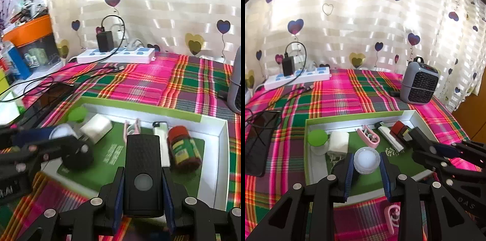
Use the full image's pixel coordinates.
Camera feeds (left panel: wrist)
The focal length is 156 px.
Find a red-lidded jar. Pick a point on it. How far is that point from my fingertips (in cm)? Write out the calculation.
Where the fingertips would meet: pixel (142, 175), depth ≈ 12.9 cm
Red-lidded jar: pixel (183, 148), depth ≈ 17.1 cm
Forward = object depth - fingertip depth = 17.1 - 12.9 = 4.2 cm
Right of the fingertips ≈ 4.7 cm
Down from the fingertips ≈ -1.8 cm
Straight-line distance = sqrt(forward^2 + right^2 + down^2) = sqrt(4.2^2 + 4.7^2 + (-1.8)^2) = 6.6 cm
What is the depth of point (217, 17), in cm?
30.7
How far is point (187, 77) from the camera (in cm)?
34.0
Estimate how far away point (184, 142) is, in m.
0.17
